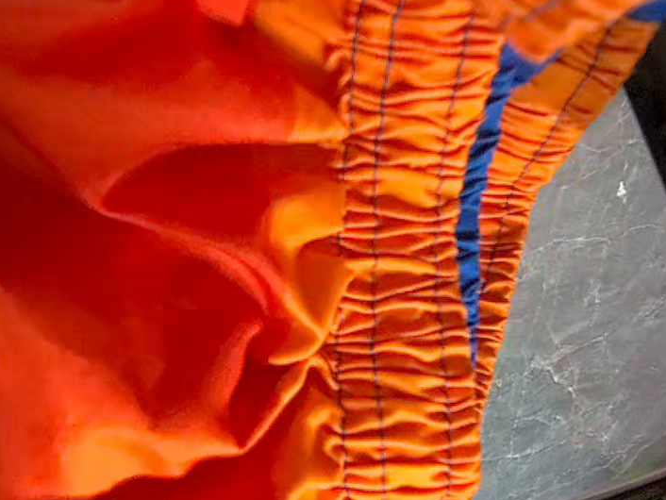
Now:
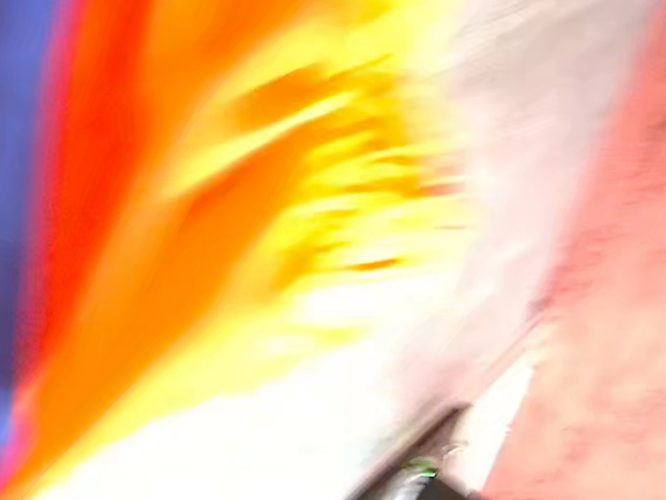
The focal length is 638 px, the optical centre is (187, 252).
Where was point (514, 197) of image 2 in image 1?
out of view
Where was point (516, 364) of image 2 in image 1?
out of view
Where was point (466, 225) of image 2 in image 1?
out of view
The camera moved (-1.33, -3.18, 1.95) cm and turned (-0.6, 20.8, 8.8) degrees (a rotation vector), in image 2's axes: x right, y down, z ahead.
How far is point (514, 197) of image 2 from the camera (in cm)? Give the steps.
Same point in image 1: out of view, so can't triangulate
Depth ≈ 44.0 cm
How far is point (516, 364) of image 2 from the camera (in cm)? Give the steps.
Same point in image 1: out of view, so can't triangulate
Depth ≈ 67.2 cm
